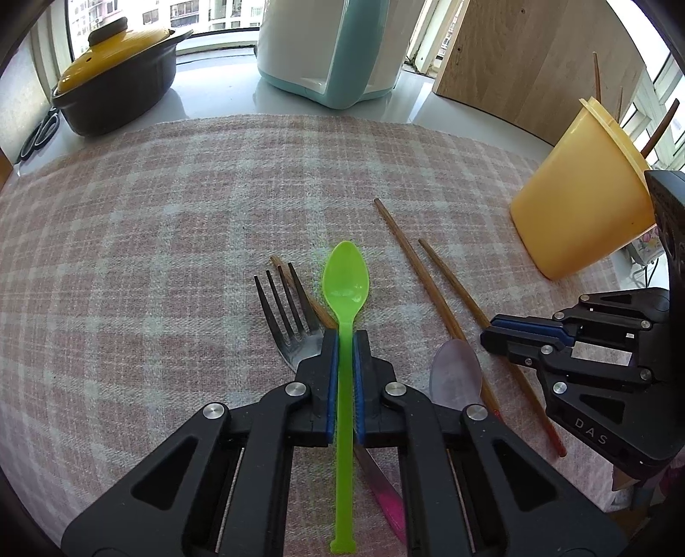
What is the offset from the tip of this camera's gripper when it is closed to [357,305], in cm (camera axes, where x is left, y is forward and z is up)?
(-0.7, 0.3, 1.7)

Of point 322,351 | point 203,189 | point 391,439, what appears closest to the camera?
point 391,439

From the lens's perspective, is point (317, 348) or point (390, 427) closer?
point (390, 427)

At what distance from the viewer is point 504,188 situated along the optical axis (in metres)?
0.230

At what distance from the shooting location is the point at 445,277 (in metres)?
0.165

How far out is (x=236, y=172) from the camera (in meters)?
0.166

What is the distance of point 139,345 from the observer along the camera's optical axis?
0.349 feet

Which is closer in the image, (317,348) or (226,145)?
(317,348)

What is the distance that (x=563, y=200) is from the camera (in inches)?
5.78

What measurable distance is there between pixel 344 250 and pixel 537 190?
0.177 metres

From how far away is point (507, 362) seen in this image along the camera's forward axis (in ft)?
0.482

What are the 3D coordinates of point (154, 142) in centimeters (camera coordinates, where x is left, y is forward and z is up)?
(16.4, 16.5, 11.2)

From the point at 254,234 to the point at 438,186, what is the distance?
0.149 m

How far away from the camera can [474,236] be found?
187 mm

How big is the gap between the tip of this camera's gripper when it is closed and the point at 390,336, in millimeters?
28

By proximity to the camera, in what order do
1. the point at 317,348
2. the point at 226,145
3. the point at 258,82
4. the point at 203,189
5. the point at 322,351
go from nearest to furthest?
the point at 322,351 → the point at 317,348 → the point at 203,189 → the point at 226,145 → the point at 258,82

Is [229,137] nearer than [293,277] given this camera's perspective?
No

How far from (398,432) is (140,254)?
0.164 meters

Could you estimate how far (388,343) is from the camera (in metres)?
0.138

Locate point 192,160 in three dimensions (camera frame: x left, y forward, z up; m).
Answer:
(0.114, 0.164, 0.084)

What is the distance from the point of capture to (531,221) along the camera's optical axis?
18.5 cm

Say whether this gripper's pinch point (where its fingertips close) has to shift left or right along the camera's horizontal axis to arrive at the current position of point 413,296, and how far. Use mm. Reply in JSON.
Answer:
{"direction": "right", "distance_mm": 42}

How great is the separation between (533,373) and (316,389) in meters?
0.167

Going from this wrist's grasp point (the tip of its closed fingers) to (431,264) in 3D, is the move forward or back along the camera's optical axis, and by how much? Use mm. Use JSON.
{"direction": "forward", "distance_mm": 36}

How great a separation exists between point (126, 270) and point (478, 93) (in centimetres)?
47.6

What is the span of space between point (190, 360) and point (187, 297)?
0.035m

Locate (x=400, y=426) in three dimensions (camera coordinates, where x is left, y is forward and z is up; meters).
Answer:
(-0.017, 0.066, -0.045)
